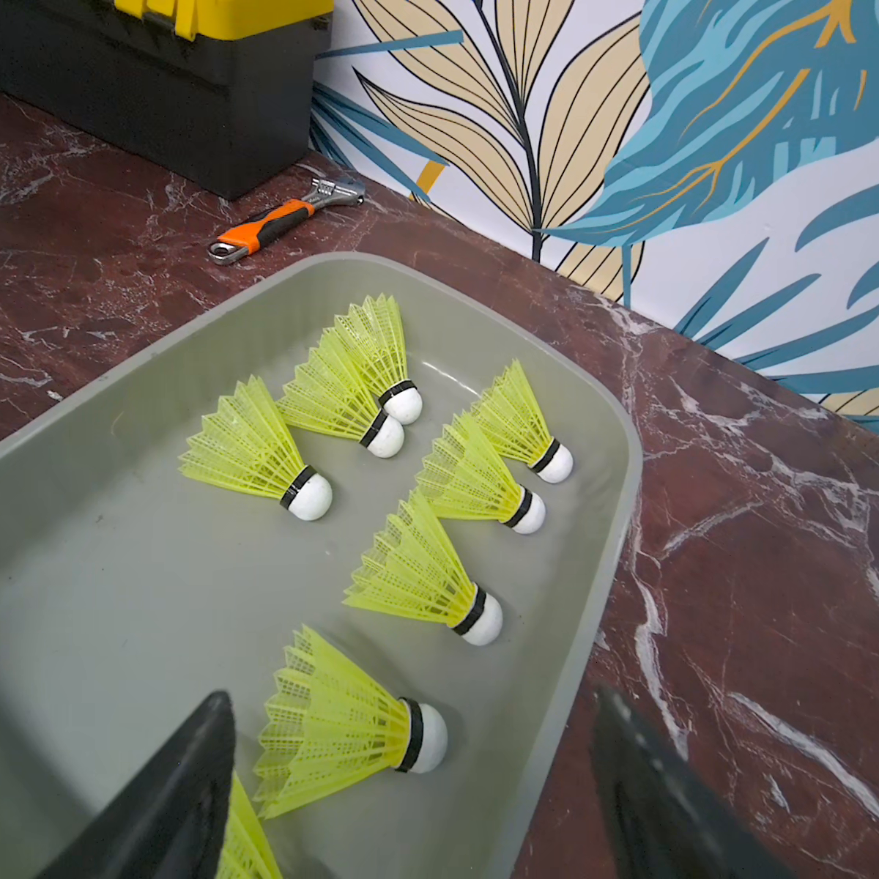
To line the gripper up with the stray shuttlecock seen at <508, 416>, it needs to move 6.0 centimeters right.
The side offset from the fingertips to the orange-handled wrench works out to 13.2 centimeters left.
Along the gripper's own axes, the pinched shuttlecock seen at <343, 734> is offset from the fingertips by 2.8 centimeters left, 9.5 centimeters down and 6.0 centimeters forward.
The stray shuttlecock seen at <508, 416> appears at a camera distance of 31.9 centimeters.
Along the gripper's pointing direction, the orange-handled wrench lies ahead of the fingertips by 41.4 centimeters.
